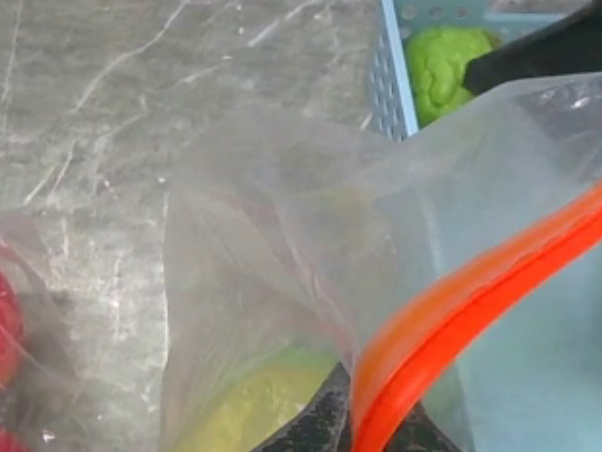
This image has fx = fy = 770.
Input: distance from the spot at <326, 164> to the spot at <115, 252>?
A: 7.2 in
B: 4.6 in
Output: B
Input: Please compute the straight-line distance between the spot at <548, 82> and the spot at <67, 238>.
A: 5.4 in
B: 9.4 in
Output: B
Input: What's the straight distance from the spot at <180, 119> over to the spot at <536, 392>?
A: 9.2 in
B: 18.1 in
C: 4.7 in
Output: A
